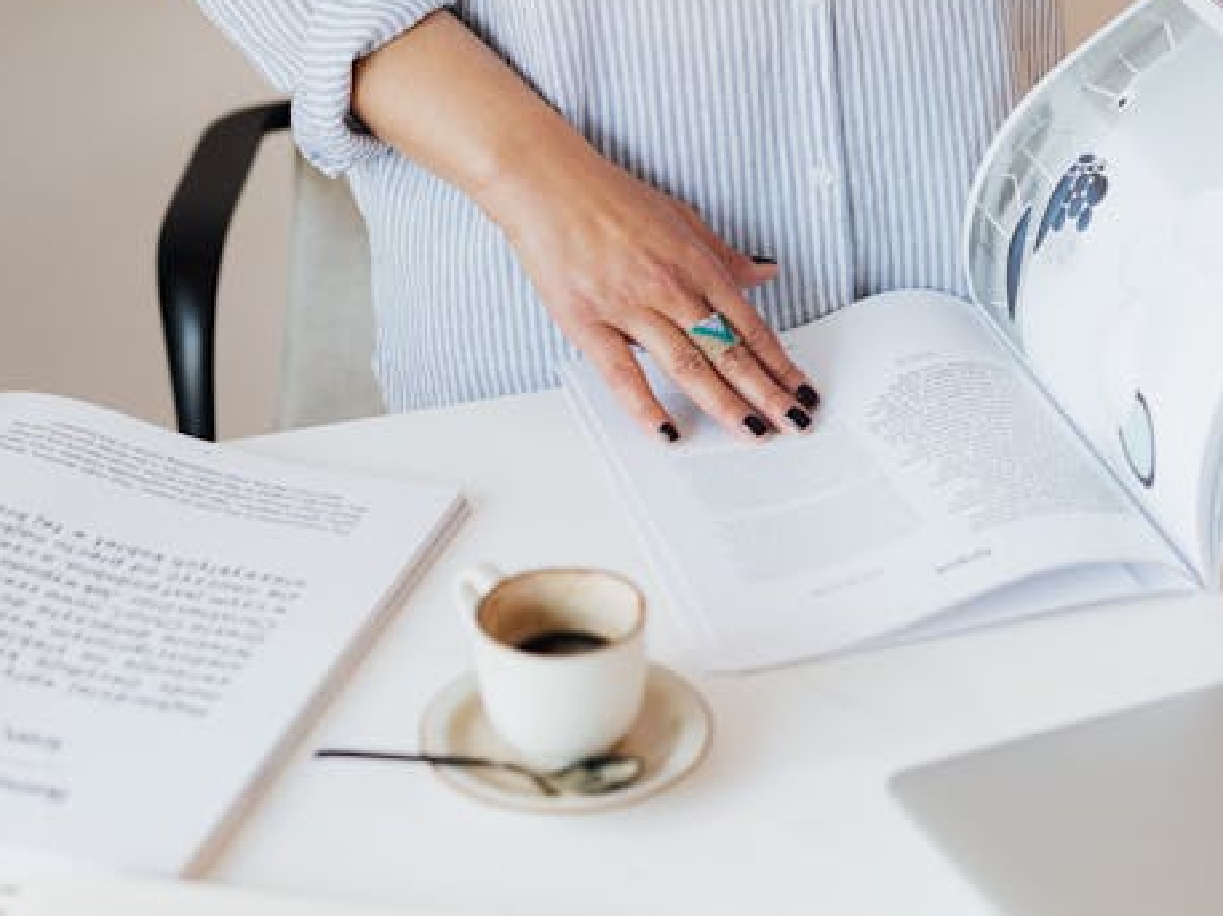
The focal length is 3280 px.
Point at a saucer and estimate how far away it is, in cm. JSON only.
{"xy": [647, 741], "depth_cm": 125.6}
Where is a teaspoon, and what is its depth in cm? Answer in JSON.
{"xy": [546, 781], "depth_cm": 123.2}
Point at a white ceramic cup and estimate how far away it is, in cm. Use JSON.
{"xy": [556, 679], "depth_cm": 120.3}
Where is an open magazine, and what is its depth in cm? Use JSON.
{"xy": [1040, 353], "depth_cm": 147.5}
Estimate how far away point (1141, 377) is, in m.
1.386
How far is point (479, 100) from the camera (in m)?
1.525
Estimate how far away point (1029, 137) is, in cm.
151.5
